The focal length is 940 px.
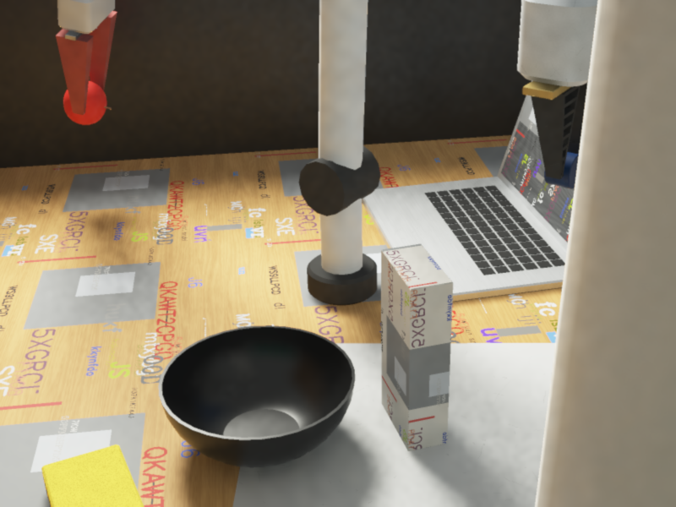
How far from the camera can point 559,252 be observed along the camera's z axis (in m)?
1.227

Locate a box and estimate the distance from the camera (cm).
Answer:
[416,345], 84.0 cm

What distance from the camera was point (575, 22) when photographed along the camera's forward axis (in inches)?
25.09

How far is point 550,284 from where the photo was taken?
1159mm

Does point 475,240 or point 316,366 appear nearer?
point 316,366

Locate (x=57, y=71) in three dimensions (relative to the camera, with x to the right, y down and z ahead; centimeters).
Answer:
(-45.1, -29.2, 150.2)

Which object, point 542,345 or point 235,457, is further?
point 542,345

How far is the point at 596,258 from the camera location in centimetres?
35.8

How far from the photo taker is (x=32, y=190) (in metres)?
1.478

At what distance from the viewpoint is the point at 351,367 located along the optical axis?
899mm

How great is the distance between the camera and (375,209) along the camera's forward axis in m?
1.356

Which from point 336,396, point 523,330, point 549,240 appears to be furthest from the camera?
point 549,240

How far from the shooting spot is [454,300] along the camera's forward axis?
1.140 m

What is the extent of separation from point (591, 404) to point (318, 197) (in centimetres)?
72.0

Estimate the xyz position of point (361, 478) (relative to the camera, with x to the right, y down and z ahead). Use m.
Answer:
(0.021, 0.207, 0.862)

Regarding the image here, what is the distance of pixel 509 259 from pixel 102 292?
52.0 cm

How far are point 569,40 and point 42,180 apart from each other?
3.539ft

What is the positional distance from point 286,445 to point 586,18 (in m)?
0.432
